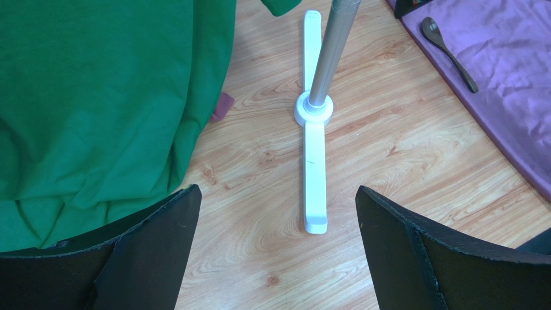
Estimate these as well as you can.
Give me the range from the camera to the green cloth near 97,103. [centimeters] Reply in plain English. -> The distance from the camera to the green cloth near 97,103 is 29.7 cm.
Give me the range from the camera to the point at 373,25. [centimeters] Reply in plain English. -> The distance from the camera to the point at 373,25 is 51.3 cm.
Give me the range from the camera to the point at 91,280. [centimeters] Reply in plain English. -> The distance from the camera to the point at 91,280 is 6.4 cm.
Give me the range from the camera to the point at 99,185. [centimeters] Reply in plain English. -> The distance from the camera to the point at 99,185 is 33.3 cm.
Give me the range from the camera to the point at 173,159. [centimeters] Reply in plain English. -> The distance from the camera to the point at 173,159 is 36.6 cm.
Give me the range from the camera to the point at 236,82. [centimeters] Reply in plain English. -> The distance from the camera to the point at 236,82 is 45.8 cm.
